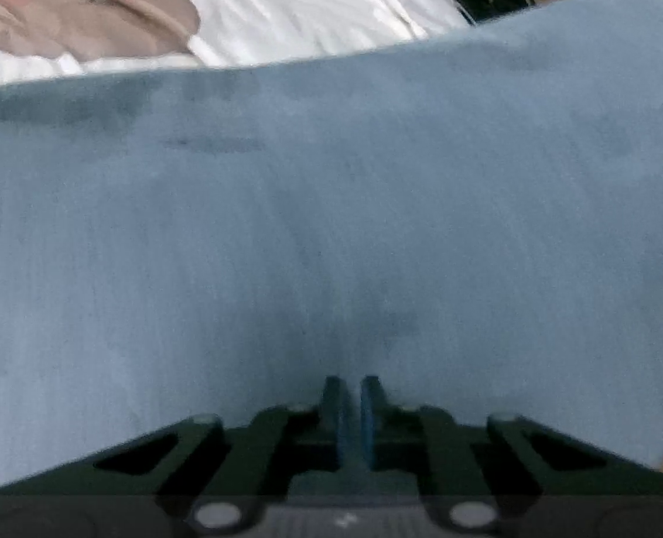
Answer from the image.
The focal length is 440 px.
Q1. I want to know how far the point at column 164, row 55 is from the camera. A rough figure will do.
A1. 10 inches

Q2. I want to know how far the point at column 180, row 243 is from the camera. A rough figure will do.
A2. 7 inches

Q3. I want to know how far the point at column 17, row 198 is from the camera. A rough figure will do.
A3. 6 inches

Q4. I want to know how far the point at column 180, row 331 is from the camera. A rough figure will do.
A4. 6 inches

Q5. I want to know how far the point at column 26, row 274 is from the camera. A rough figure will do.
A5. 6 inches

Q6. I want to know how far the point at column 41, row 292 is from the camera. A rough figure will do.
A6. 6 inches

